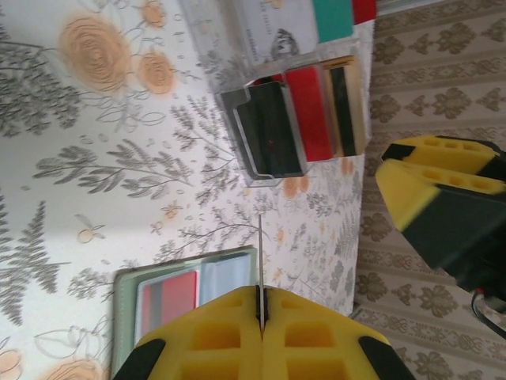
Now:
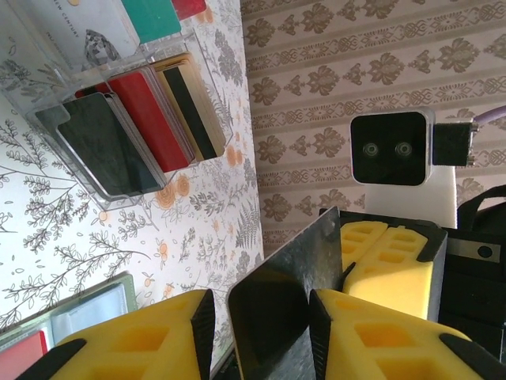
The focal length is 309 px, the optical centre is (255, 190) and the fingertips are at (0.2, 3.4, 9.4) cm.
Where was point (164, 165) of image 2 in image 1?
[309, 154]
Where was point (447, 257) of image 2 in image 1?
out of view
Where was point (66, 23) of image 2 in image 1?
[264, 22]
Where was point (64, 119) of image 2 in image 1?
[243, 100]
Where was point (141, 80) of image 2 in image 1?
[312, 74]
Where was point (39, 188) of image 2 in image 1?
[212, 155]
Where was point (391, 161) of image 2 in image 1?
out of view
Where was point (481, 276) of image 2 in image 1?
out of view
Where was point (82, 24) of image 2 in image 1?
[277, 24]
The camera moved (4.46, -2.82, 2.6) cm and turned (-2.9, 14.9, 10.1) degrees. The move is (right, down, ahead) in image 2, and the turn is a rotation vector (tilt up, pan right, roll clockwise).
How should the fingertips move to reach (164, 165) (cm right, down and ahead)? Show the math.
In image 1: (309, 154)
Lens distortion: small
Corrected for the turn = (309, 154) rotated by (2.9, -14.9, -10.1) degrees = (220, 137)
Disparity in x = 220 − 164 = 56 px
Pixels from centre = 220 − 255 = -35 px
Depth = (focal length × move right − pixels from centre × move ahead) / disparity = (309 × 4.46 − (-35) × 2.6) / 56 = (1378.14 − (-91)) / 56 = 1469.14 / 56 = 26.2 cm
Right of the camera = (x − centre x) × depth / focal length = (164 − 255) × 26.2 / 309 = -7.7 cm
Down from the camera = (y − centre y) × depth / focal length = (165 − 190) × 26.2 / 309 = -2.1 cm
Offset = (right, down, depth) − fingertips = (-7.7, -2.1, 26.2) − (0.2, 3.4, 9.4) = (-7.9, -5.5, 16.8) cm
Would the fingertips close on that exact spot? no
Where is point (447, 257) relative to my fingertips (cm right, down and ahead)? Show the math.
In image 1: out of view, so can't triangulate
Estimated depth ≈ 16.5 cm
Right of the camera = (x − centre x) × depth / focal length = (447 − 255) × 16.5 / 309 = 10.3 cm
Down from the camera = (y − centre y) × depth / focal length = (257 − 190) × 16.5 / 309 = 3.6 cm
Offset = (right, down, depth) − fingertips = (10.3, 3.6, 16.5) − (0.2, 3.4, 9.4) = (10.1, 0.2, 7.1) cm
Would the fingertips close on that exact spot? no
